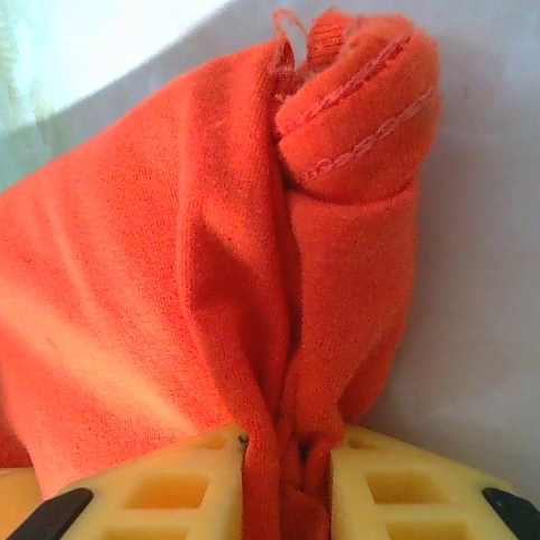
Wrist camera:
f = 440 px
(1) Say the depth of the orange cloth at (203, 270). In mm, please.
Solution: 73 mm
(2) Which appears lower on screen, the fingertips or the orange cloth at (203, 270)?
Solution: the fingertips
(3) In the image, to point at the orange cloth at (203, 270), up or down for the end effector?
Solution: up
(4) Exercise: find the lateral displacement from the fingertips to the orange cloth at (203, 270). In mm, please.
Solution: left: 14 mm
